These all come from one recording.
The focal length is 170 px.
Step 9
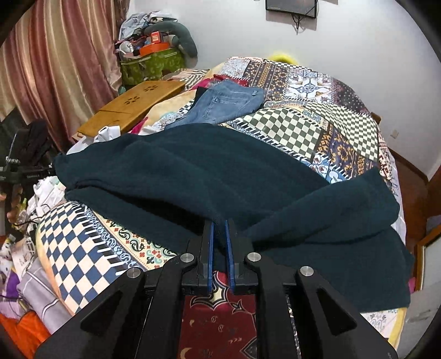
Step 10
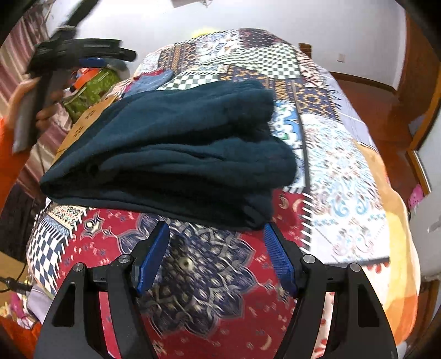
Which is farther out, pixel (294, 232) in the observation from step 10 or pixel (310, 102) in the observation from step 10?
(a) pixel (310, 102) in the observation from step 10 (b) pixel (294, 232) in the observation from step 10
a
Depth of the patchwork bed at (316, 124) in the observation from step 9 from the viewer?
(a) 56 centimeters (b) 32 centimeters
b
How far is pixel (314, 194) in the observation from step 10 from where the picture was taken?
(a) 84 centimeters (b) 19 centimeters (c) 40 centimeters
b
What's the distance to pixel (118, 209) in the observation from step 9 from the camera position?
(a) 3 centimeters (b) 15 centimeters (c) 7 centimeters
b
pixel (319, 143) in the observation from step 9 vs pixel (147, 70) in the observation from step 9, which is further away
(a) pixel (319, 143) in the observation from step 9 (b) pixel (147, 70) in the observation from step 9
b
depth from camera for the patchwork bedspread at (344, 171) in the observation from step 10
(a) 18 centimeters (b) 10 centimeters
a
